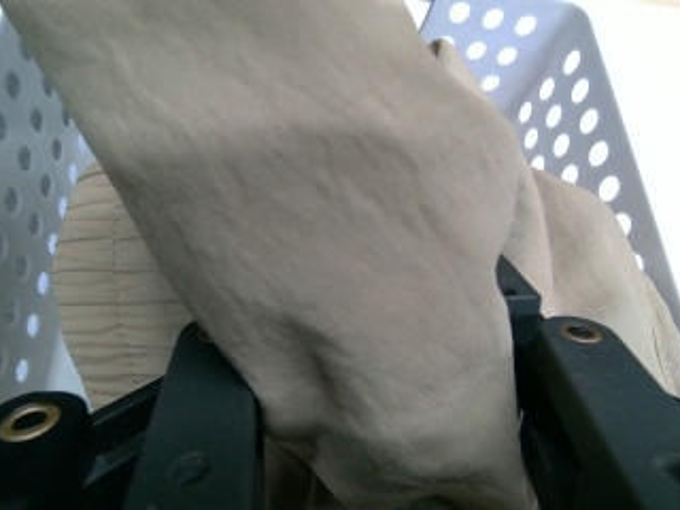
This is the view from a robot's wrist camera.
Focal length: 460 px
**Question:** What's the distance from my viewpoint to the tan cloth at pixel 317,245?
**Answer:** The camera is 6.4 centimeters from the tan cloth at pixel 317,245.

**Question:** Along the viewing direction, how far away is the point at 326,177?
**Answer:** Approximately 6.2 centimeters.

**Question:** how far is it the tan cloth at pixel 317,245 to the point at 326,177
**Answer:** Best guess: 0.9 centimeters.

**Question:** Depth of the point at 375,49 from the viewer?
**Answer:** 6.2 centimeters from the camera.

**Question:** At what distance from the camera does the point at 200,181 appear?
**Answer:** It's 6.0 centimeters away.

